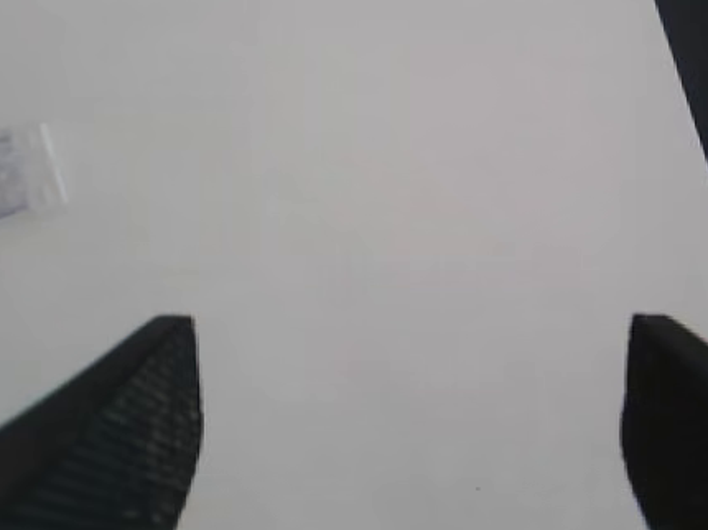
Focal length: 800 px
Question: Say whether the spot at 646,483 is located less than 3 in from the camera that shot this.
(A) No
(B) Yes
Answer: (A) No

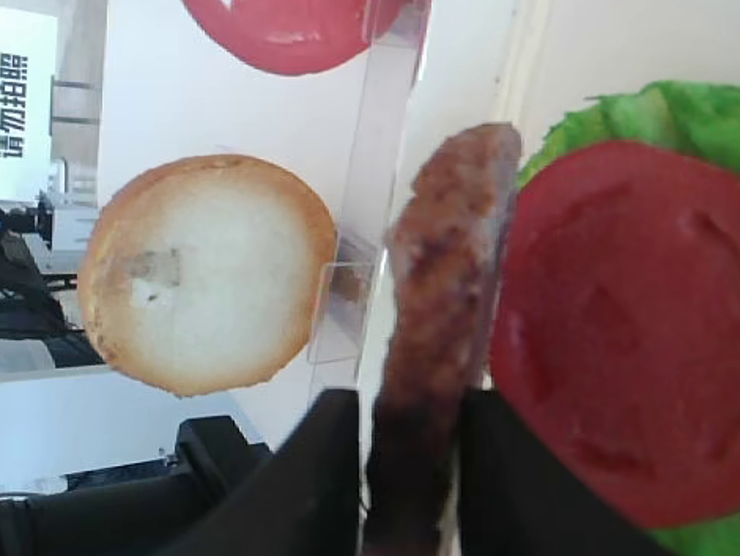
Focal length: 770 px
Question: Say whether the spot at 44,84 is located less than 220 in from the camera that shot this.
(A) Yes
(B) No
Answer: (A) Yes

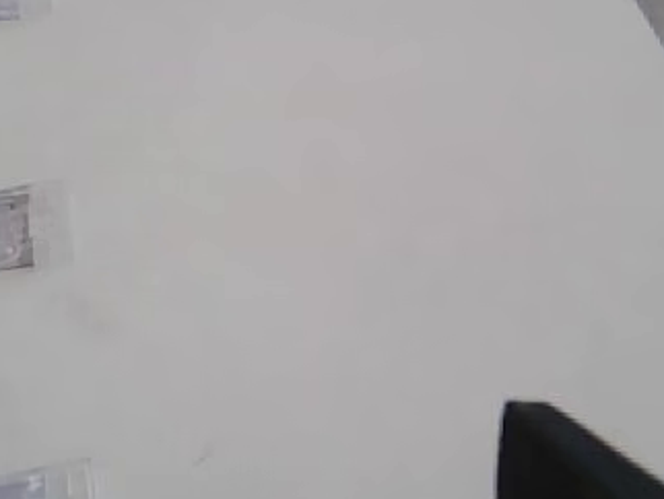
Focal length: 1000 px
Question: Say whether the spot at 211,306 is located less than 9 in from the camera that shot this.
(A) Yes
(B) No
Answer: (B) No

